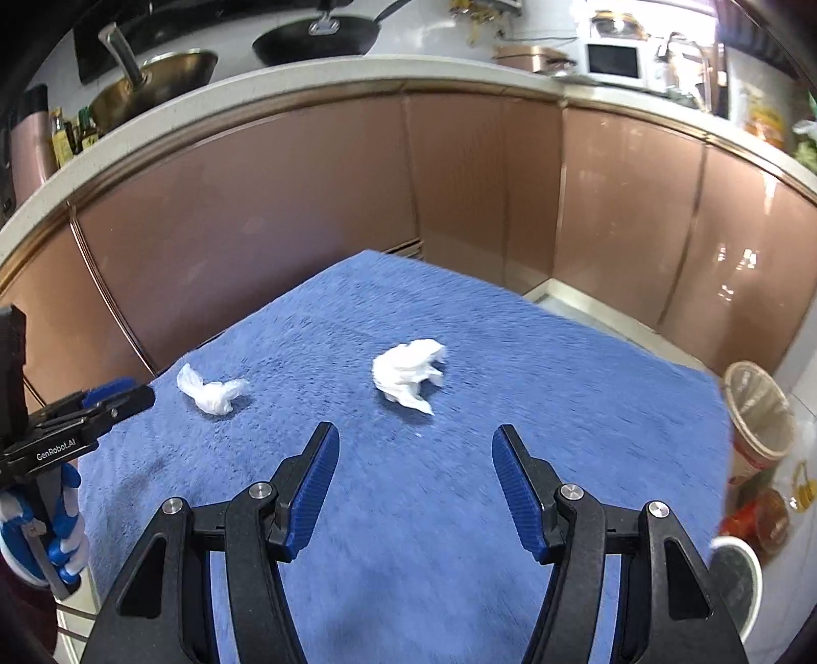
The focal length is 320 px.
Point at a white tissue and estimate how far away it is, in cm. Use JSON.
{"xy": [398, 372], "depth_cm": 25.8}
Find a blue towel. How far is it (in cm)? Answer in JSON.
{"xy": [415, 568], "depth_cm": 16.9}
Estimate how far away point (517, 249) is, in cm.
87.1
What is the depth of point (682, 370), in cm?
24.9
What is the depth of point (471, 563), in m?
0.167
